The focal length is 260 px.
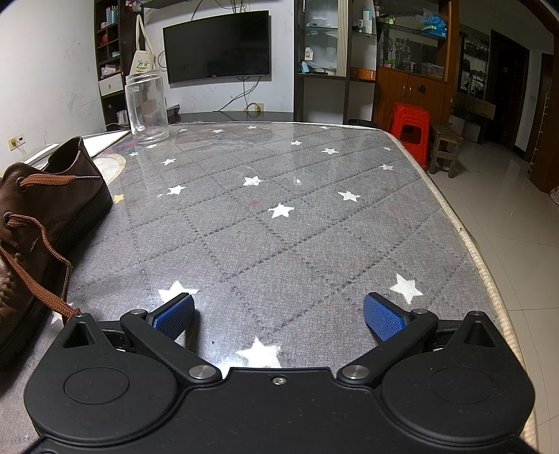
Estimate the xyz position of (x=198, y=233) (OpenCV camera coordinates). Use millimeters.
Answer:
(-67, 1, 207)

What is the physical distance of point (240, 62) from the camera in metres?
1.866

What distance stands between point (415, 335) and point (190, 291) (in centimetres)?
13.5

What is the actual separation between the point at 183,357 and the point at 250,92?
2.374 meters

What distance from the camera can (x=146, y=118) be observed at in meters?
0.396

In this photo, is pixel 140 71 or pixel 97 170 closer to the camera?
pixel 97 170

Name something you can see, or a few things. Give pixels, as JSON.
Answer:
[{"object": "brown leather shoe", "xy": [38, 217]}]

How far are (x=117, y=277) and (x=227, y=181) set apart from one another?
160 mm

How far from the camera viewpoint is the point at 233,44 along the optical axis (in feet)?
5.778

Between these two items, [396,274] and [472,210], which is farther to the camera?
[472,210]

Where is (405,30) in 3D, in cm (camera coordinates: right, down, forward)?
(111.4, -180.3, 160.9)

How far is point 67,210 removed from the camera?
16.7cm

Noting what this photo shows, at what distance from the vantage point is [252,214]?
0.227 m

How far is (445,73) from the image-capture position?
1.617 metres

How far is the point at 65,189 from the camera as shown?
0.536 feet

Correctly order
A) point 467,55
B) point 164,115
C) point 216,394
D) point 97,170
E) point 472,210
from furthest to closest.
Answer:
point 467,55 > point 472,210 > point 164,115 > point 97,170 > point 216,394

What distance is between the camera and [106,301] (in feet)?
0.478

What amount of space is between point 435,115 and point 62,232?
2487mm
